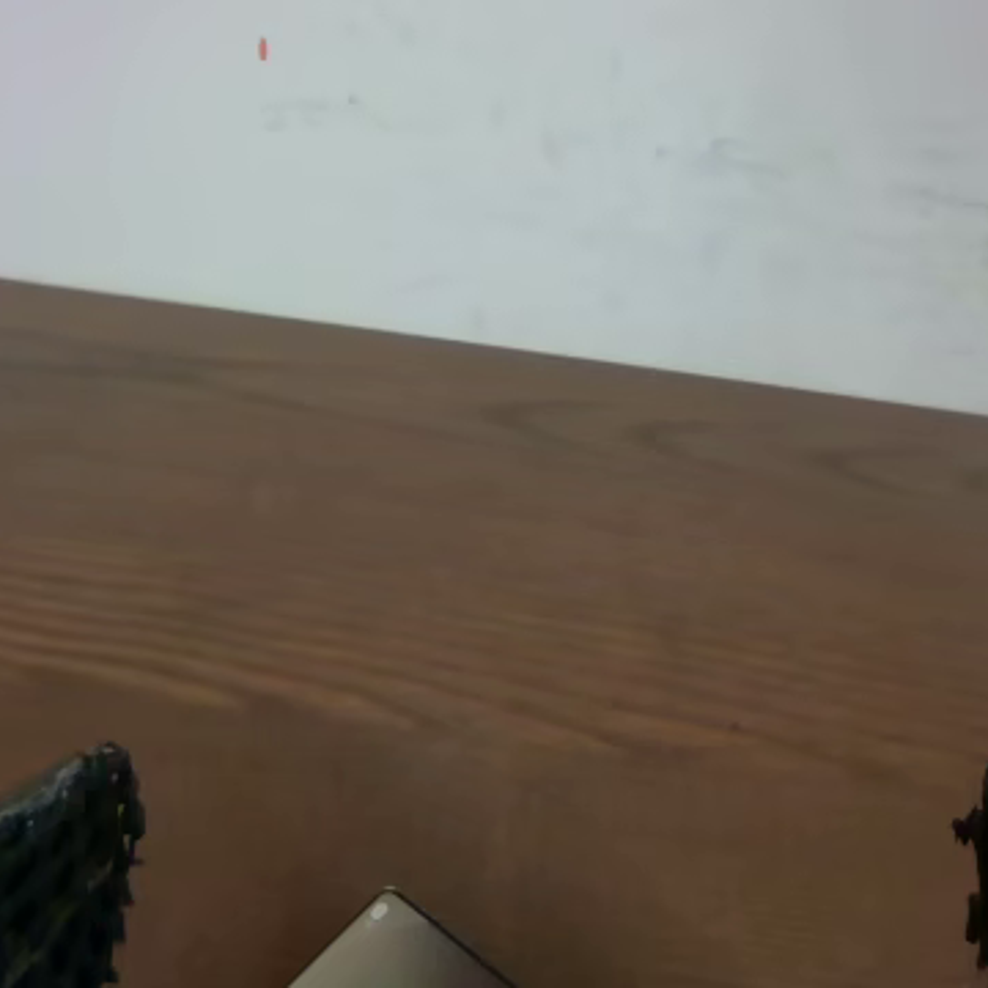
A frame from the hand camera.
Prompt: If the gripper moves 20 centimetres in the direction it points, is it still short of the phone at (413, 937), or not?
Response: No.

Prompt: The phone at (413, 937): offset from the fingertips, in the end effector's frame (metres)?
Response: 0.043 metres to the left; 0.139 metres down; 0.090 metres forward.

